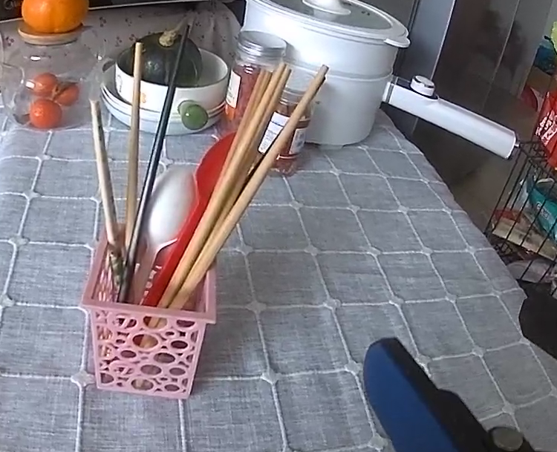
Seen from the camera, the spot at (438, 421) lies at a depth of 0.083 m.
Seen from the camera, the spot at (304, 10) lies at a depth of 0.542 m.
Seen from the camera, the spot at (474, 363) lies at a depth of 0.398 m.
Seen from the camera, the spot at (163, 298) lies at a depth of 0.284 m.
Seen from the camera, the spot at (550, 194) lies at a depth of 0.578 m.
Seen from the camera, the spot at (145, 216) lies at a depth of 0.282 m.
